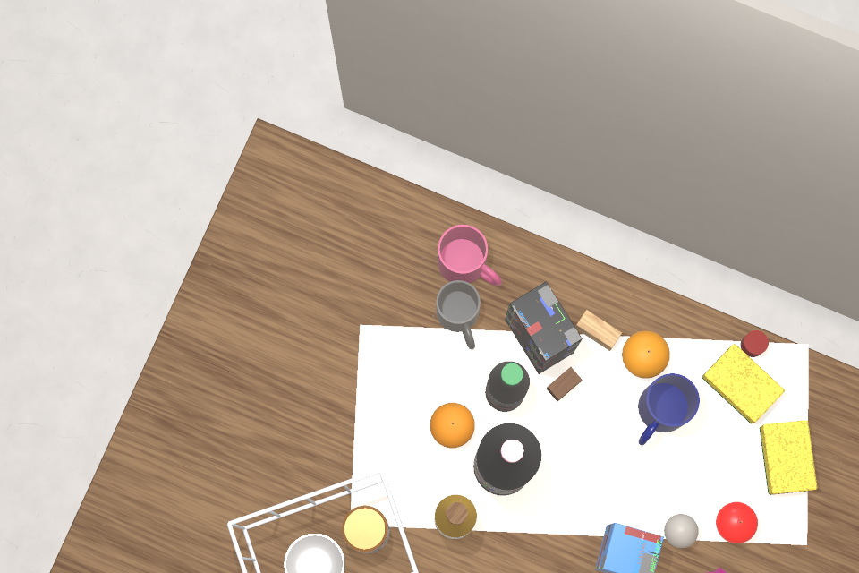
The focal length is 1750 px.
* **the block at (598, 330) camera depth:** 264 cm
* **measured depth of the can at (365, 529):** 250 cm
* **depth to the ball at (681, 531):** 257 cm
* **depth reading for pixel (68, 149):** 357 cm
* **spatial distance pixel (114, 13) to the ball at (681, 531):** 173 cm
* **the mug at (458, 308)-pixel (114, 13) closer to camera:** the mug at (458, 308)
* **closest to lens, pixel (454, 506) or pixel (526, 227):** pixel (454, 506)
